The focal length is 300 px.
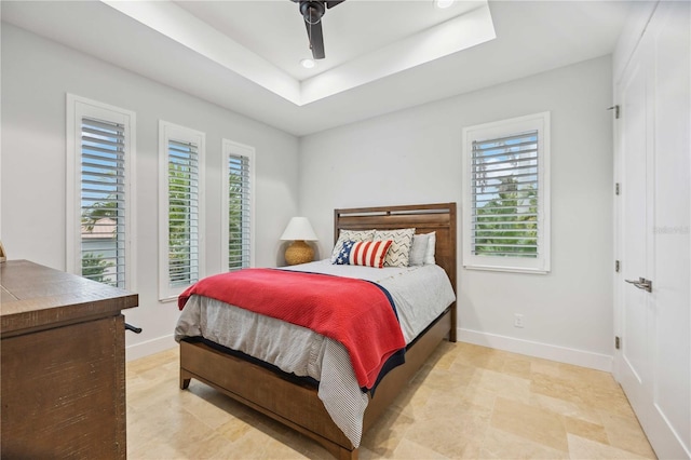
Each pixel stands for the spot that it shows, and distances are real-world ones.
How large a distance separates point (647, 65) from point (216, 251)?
3890mm

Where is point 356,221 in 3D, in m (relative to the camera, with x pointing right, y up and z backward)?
(0.15, 0.11, -4.00)

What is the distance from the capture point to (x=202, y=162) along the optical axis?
10.9 ft

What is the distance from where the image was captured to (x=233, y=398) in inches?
78.6

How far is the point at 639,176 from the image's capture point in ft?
6.24

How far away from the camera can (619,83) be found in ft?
7.69

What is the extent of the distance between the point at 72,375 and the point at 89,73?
2.99m

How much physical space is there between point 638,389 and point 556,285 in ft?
3.37

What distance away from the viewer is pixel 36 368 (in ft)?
1.81

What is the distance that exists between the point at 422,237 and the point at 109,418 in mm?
2971

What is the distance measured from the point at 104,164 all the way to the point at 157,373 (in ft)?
6.03

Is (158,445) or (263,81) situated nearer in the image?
(158,445)

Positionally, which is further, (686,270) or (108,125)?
(108,125)

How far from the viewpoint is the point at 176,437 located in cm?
174

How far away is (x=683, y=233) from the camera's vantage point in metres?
1.34

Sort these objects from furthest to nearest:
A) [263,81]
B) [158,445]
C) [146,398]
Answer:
[263,81], [146,398], [158,445]

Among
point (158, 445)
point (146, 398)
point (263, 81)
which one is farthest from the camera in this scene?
point (263, 81)

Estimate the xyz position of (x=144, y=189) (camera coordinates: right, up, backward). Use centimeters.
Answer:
(-192, 39, -287)

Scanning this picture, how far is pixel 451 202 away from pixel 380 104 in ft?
4.64

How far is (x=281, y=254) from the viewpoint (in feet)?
14.5

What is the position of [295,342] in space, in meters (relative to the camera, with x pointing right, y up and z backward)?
(-0.27, -0.61, -1.63)

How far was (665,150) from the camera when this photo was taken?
1.53 meters

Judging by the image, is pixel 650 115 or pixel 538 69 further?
pixel 538 69
